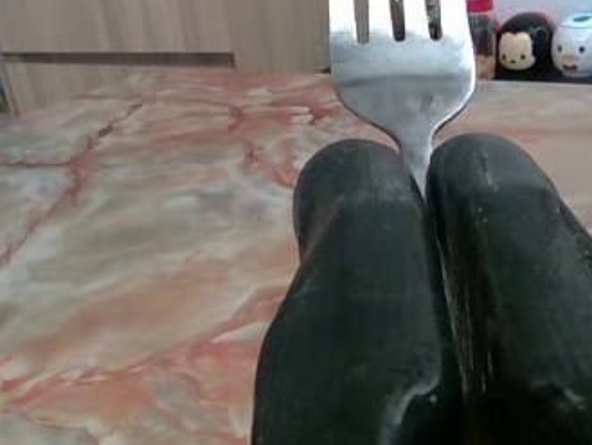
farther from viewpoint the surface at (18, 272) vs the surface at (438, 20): the surface at (18, 272)
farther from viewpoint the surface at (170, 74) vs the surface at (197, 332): the surface at (170, 74)
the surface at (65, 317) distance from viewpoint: 42 cm
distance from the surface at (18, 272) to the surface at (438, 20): 41 cm
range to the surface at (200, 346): 37 cm
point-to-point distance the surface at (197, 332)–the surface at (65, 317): 8 cm
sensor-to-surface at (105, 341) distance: 39 cm
